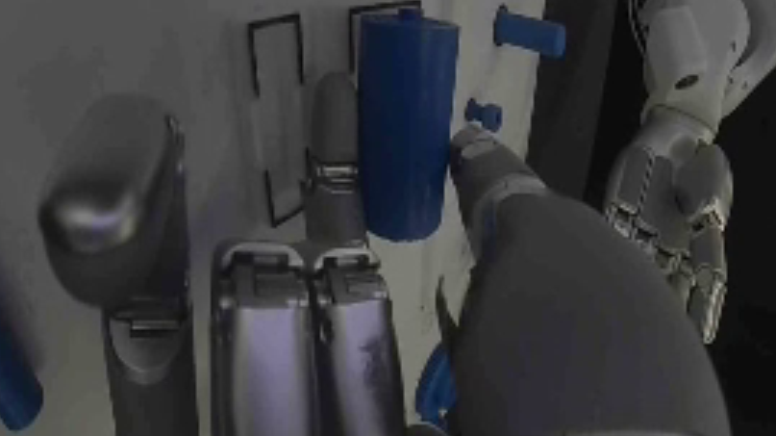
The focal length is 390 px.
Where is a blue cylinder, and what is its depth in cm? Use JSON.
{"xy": [408, 62], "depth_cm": 11.4}
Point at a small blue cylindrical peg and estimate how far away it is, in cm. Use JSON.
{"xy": [532, 33], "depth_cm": 21.2}
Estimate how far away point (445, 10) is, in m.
0.19
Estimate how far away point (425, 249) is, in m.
0.24
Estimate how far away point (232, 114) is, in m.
0.12
